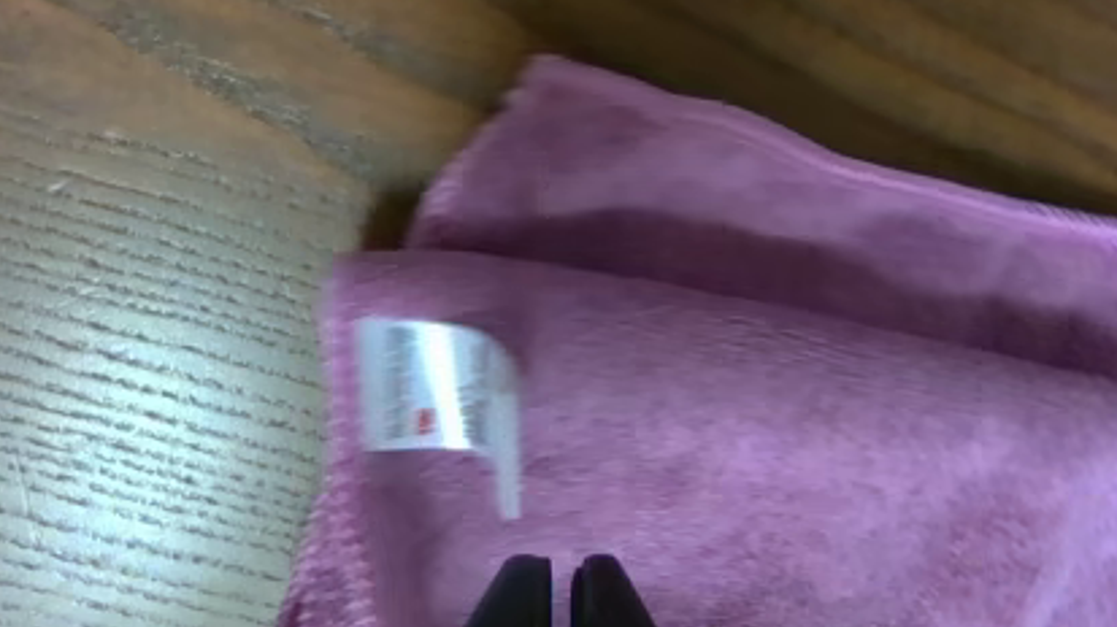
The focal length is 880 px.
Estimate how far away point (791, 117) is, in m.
0.159
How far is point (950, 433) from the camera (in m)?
0.166
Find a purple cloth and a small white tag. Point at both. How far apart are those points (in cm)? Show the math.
Purple cloth: at (972, 447), depth ≈ 16.8 cm
Small white tag: at (436, 379), depth ≈ 14.8 cm
Offset across the image ≈ 10.1 cm
Depth offset = 16.8 − 14.8 = 2.0 cm
Total distance = √(offset across the image² + depth offset²) = √(10.1² + 2.0²) = 10.3 cm
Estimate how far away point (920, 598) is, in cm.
17.8
